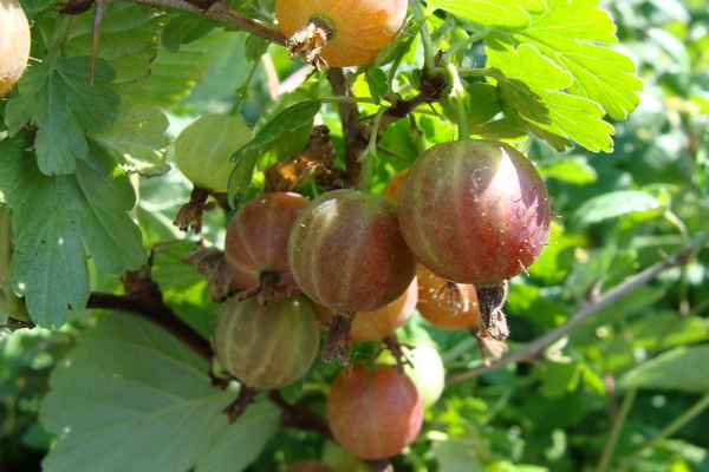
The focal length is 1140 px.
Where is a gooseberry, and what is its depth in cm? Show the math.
Location: (474, 211)
Endpoints: (407, 176), (544, 246)
Size in the image = √((544 - 407)² + (246 - 176)²) = 154 px
Actual size ≈ 1.9 cm
Depth = focal length · actual size / size in the image = 1140 · 1.9 / 154 = 14.1 cm
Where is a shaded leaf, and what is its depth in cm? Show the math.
Location: (265, 139)
Endpoints: (229, 201), (309, 100)
Size in the image = √((309 - 229)² + (201 - 100)²) = 129 px
Actual size ≈ 1.8 cm
Depth = focal length · actual size / size in the image = 1140 · 1.8 / 129 = 15.9 cm
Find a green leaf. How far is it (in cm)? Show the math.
Location: (545, 97)
Endpoints: (486, 41), (609, 151)
Size in the image = √((609 - 486)² + (151 - 41)²) = 165 px
Actual size ≈ 2.2 cm
Depth = focal length · actual size / size in the image = 1140 · 2.2 / 165 = 15.2 cm
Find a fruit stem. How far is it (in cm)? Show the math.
Location: (370, 155)
Endpoints: (364, 191), (379, 109)
Size in the image = √((379 - 364)² + (191 - 109)²) = 83 px
Actual size ≈ 1.1 cm
Depth = focal length · actual size / size in the image = 1140 · 1.1 / 83 = 15.1 cm
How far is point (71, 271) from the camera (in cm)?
16.3
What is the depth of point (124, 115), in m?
0.172
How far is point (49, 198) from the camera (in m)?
0.162
